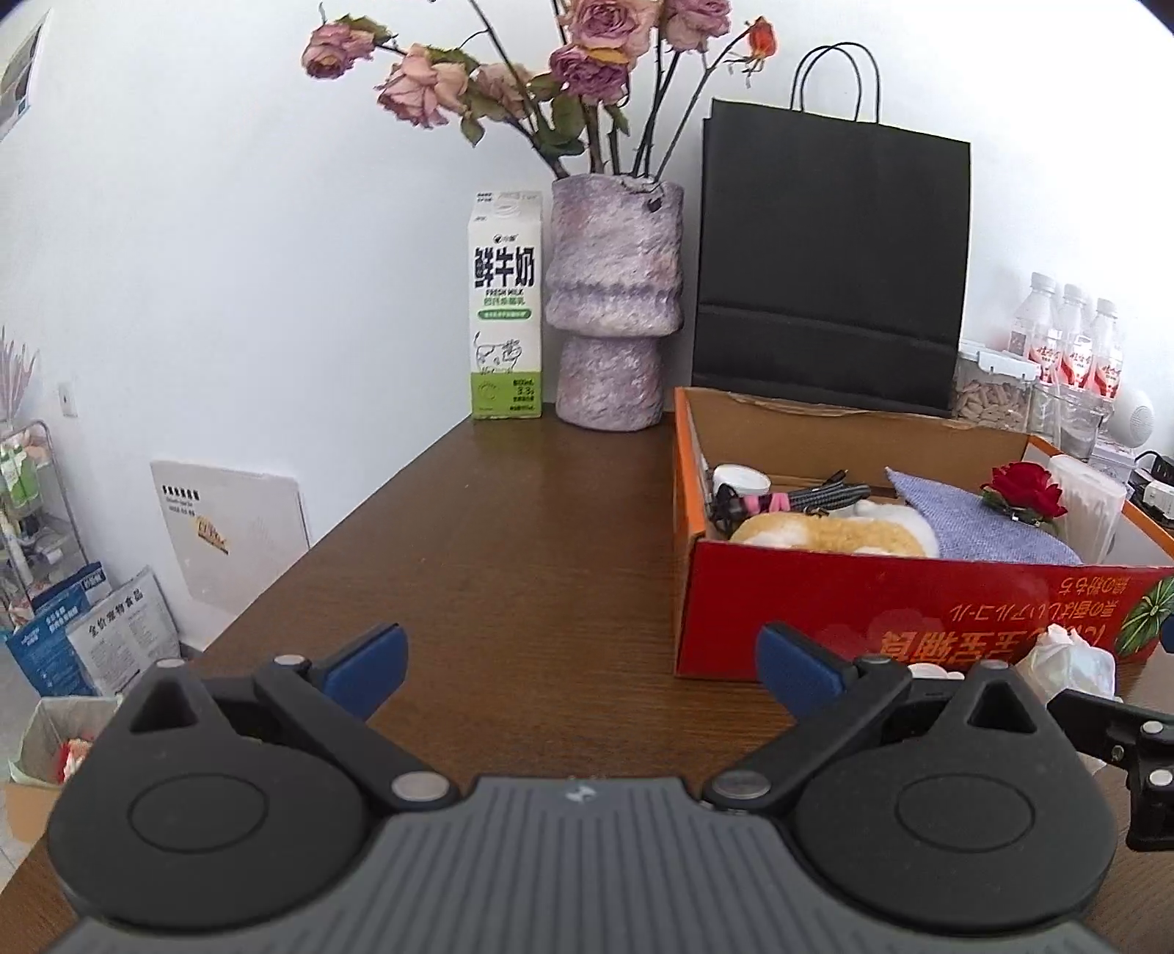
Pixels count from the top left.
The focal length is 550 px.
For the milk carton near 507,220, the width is 6.9 centimetres.
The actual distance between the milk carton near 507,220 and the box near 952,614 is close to 48.5 centimetres.
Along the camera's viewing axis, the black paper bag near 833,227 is 41.1 centimetres out.
